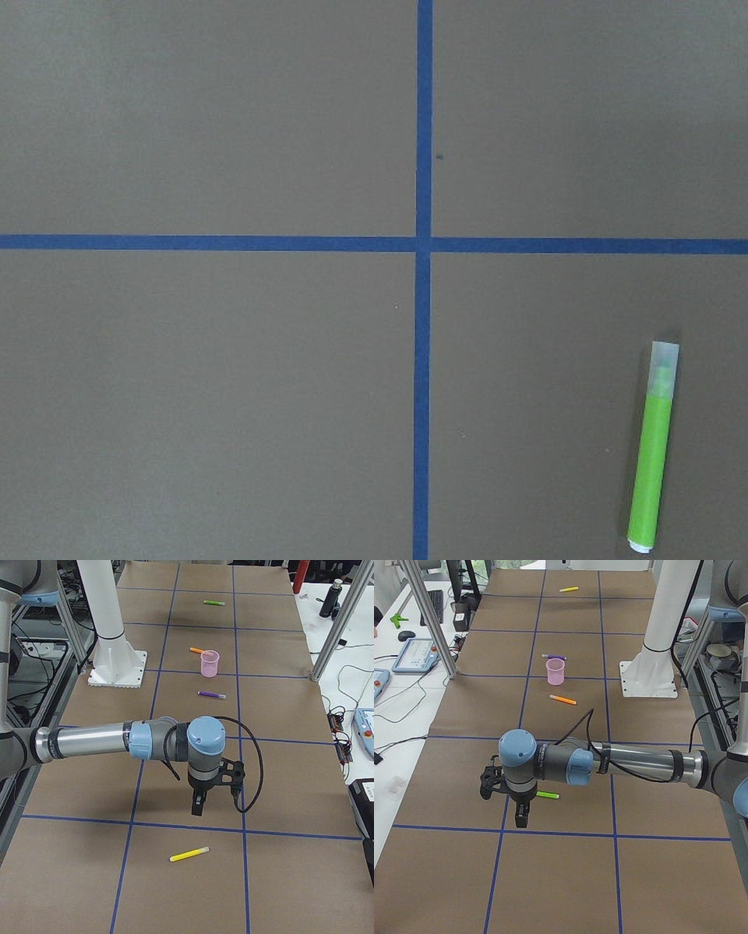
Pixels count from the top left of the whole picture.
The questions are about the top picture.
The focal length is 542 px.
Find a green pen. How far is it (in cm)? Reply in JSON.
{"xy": [650, 451], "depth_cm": 35.5}
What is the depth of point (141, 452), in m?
0.369
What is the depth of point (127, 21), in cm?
37.3
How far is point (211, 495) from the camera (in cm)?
36.8
